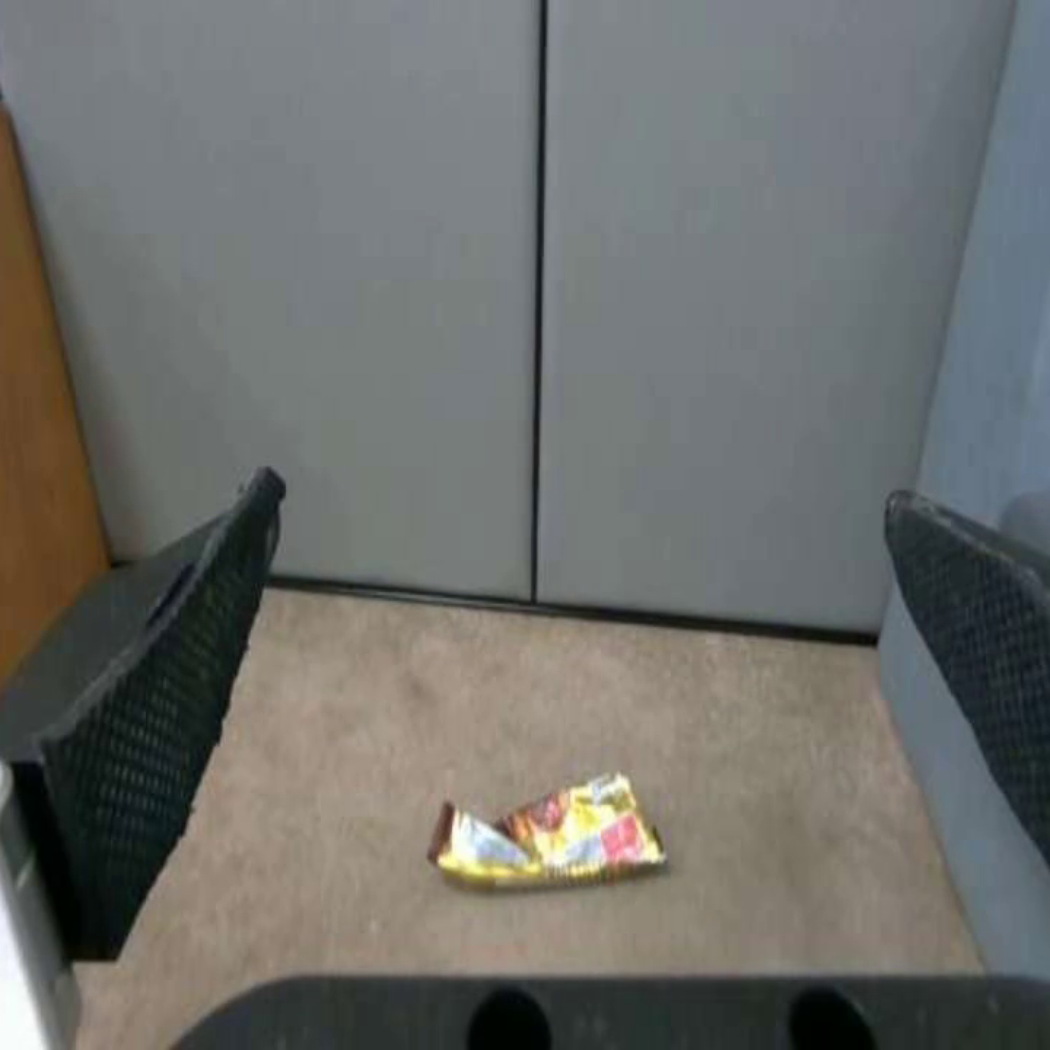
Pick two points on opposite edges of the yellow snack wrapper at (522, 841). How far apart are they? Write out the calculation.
Real size ≈ 18.8 cm
Endpoints: (431, 857), (647, 820)
Size in pixels = √((647 − 431)² + (857 − 820)²) = 219 px
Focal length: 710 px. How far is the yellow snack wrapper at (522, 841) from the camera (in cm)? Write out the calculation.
Distance = focal length × real size ÷ size in pixels = 710 × 18.8 ÷ 219 = 60.9 cm
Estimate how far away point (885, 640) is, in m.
0.78
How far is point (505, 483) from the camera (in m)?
0.82
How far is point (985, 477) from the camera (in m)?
0.58
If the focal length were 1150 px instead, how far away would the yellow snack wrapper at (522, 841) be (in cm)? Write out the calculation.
Distance = focal length × real size ÷ size in pixels = 1150 × 18.8 ÷ 219 = 98.7 cm
